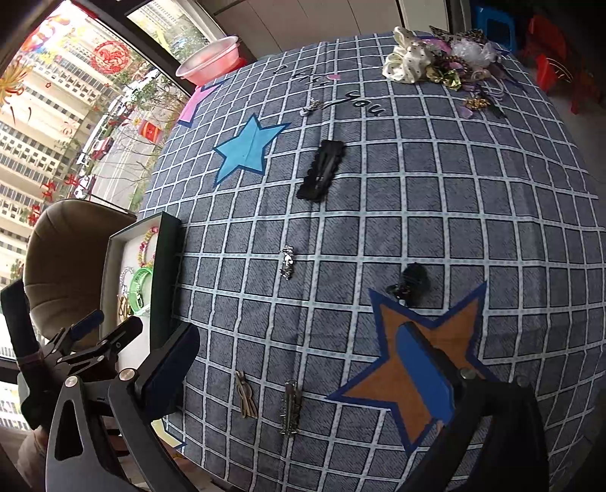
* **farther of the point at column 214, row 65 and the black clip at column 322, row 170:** point at column 214, row 65
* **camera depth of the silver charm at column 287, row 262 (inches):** 9.0
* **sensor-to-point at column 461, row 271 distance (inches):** 6.4
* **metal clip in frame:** yes
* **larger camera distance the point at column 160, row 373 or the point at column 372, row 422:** point at column 372, row 422
